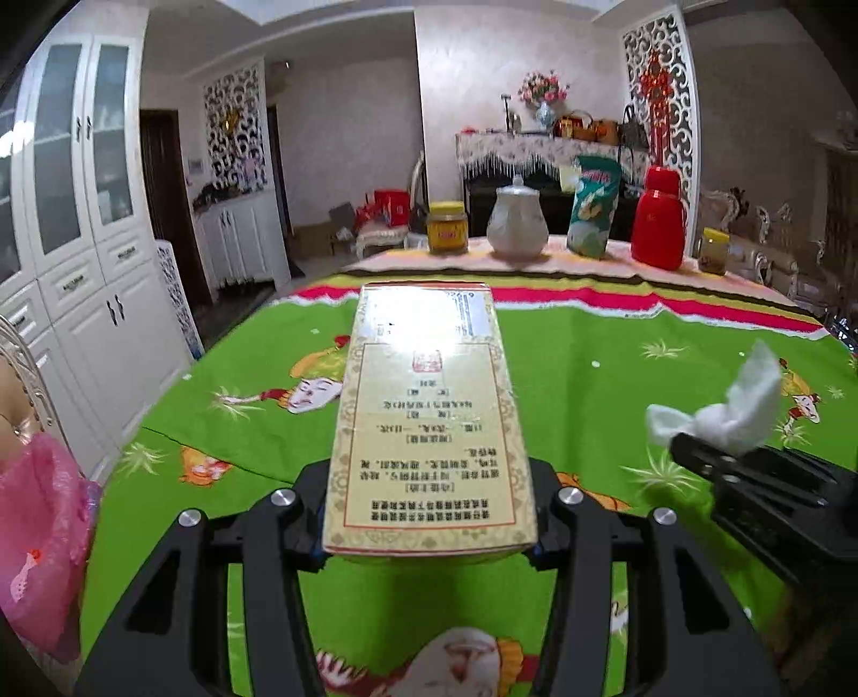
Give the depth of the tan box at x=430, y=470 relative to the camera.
About 7.8 centimeters.
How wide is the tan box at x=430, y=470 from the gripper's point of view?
About 5.0 centimeters.
